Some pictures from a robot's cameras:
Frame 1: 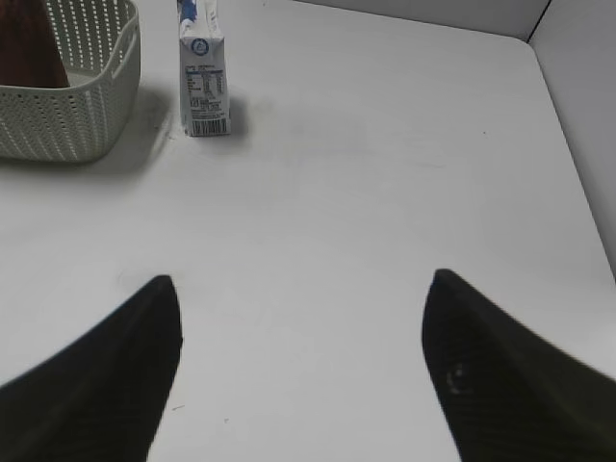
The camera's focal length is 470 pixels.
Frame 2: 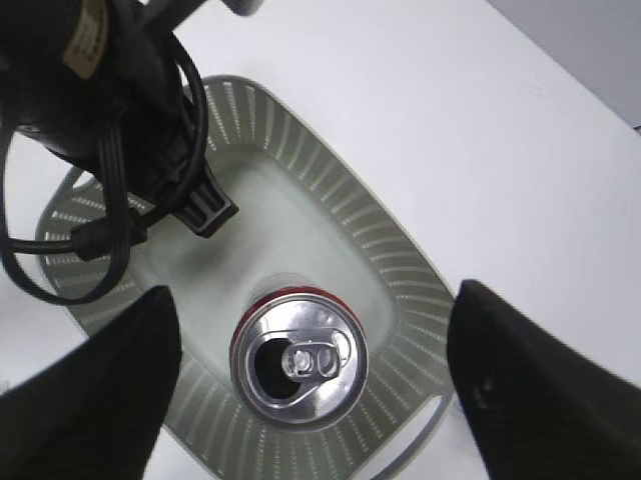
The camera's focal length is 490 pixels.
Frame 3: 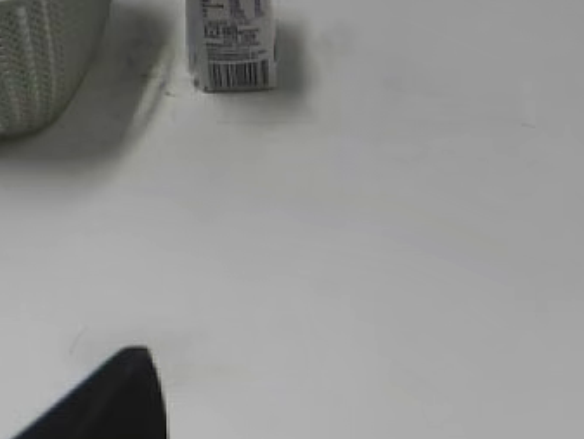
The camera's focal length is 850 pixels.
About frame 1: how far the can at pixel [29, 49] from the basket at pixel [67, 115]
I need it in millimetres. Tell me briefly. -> Roughly 70 mm.
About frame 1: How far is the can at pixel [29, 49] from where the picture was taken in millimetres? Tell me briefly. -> Close to 370 mm.
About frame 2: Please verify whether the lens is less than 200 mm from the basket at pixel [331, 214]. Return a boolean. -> False
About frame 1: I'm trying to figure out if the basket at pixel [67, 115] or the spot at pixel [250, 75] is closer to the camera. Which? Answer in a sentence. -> The basket at pixel [67, 115] is nearer the lens.
